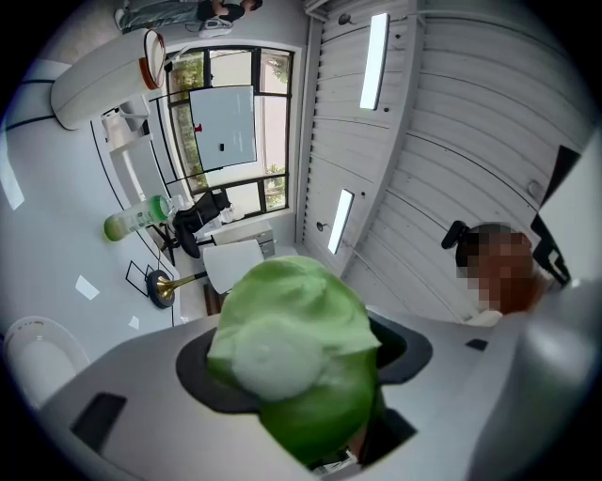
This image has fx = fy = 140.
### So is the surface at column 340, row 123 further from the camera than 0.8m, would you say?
yep

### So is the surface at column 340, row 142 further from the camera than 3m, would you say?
nope

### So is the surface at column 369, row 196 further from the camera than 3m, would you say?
nope

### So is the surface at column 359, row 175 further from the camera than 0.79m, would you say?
yep

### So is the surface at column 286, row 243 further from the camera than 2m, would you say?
yep

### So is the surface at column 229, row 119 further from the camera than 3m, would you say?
nope

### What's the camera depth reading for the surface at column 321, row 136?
approx. 2.34m

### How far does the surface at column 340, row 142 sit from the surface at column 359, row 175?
approx. 0.68m

